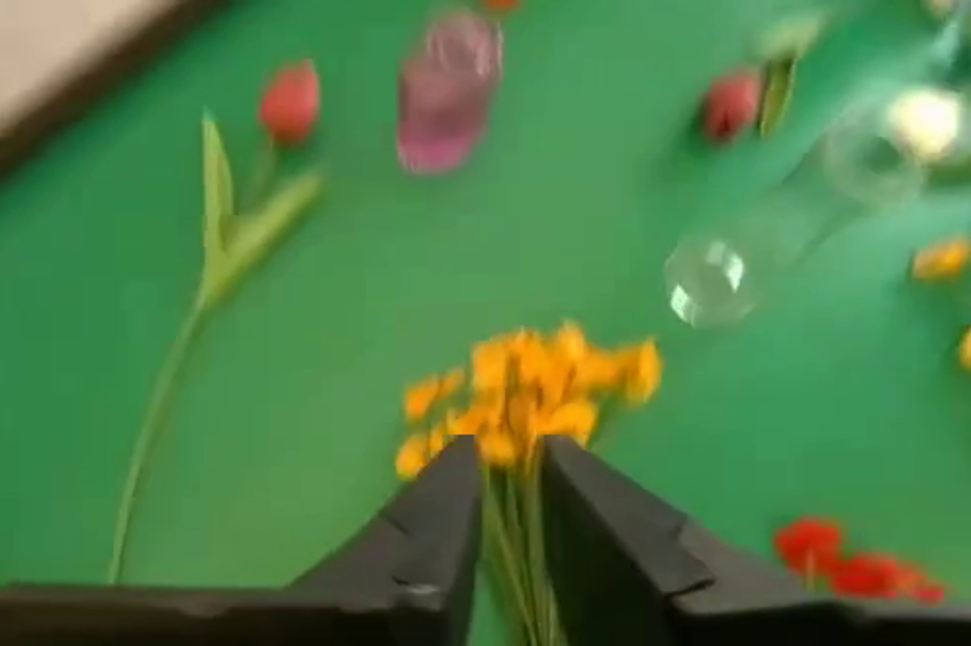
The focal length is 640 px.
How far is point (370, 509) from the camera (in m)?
0.353
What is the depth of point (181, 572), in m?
0.334
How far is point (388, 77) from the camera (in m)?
0.428
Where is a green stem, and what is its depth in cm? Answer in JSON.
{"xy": [177, 357], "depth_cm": 36.4}
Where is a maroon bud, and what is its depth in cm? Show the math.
Location: (733, 96)
Edge pixels: (731, 73), (731, 138)
Size in the image = 138 − 73 = 65 px
Physical size ≈ 4.2 cm
Distance from the camera = focal length × physical size / size in the image = 640 × 4.2 / 65 = 41.4 cm
